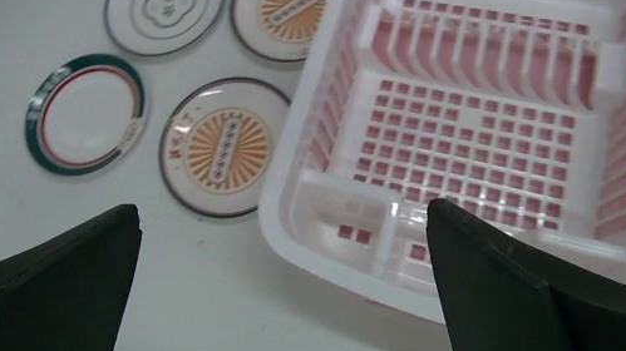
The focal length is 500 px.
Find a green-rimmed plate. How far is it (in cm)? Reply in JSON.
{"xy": [84, 119], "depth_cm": 65.9}
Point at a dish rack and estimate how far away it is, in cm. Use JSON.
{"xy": [502, 65], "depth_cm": 51.8}
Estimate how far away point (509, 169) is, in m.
0.521
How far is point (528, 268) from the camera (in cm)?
8.9
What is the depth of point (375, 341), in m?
0.504
